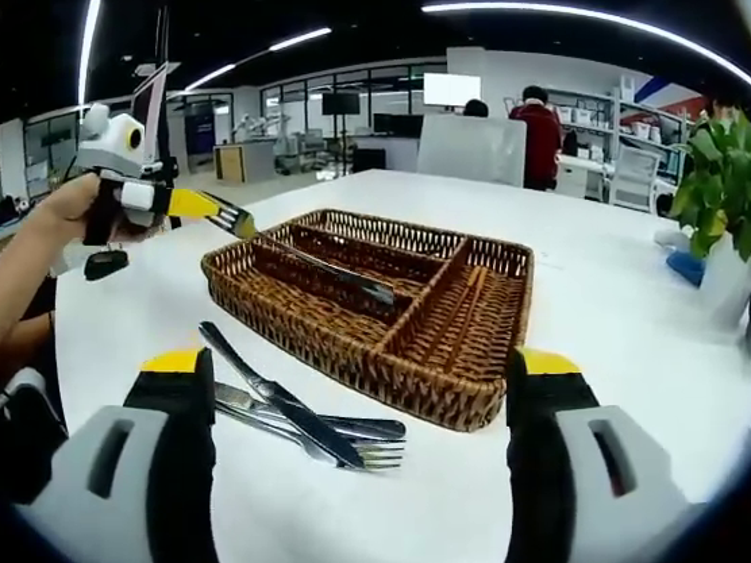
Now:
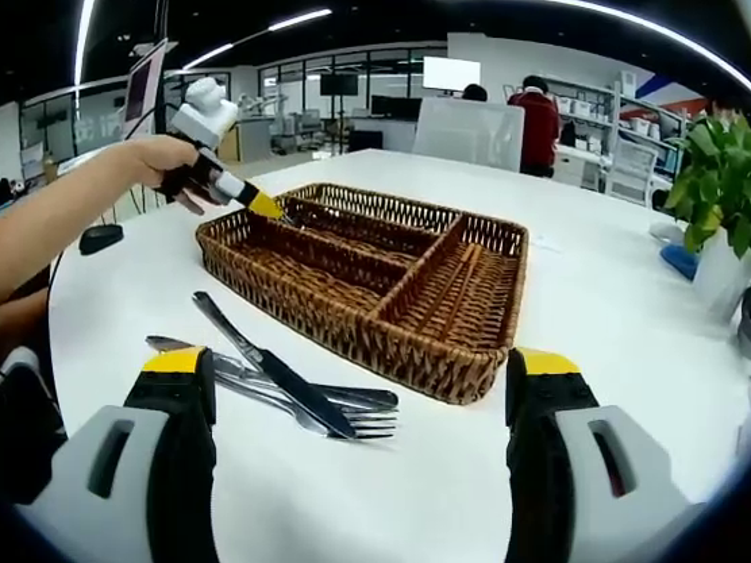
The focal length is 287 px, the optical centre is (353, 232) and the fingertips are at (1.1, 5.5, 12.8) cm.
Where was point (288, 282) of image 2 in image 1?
[294, 315]
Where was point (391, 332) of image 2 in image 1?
[397, 365]
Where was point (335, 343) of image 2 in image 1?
[342, 374]
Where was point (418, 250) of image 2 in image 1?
[423, 276]
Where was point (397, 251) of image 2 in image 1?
[403, 277]
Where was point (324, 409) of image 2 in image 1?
[332, 439]
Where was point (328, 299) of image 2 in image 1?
[335, 331]
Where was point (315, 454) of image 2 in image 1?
[324, 482]
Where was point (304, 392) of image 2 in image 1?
[312, 422]
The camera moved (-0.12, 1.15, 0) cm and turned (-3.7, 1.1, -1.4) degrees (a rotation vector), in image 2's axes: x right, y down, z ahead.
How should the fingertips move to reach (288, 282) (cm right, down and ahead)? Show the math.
Same point in image 1: (294, 315)
Lens distortion: too large to triangulate
Depth by eye ≈ 22.3 cm
Right of the camera ≈ -5.2 cm
Down from the camera ≈ 4.1 cm
From the fingertips = (right, down, depth) - fingertips = (-5.2, 4.1, 22.3) - (1.1, 5.5, 12.8) = (-6.3, -1.4, 9.5) cm
Between the fingers? no
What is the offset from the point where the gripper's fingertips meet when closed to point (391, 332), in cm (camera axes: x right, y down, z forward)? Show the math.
Same point in image 1: (397, 365)
Lens distortion: too large to triangulate
Depth by eye ≈ 17.7 cm
Right of the camera ≈ 2.5 cm
Down from the camera ≈ 6.6 cm
From the fingertips = (right, down, depth) - fingertips = (2.5, 6.6, 17.7) - (1.1, 5.5, 12.8) = (1.4, 1.1, 4.9) cm
Between the fingers? no
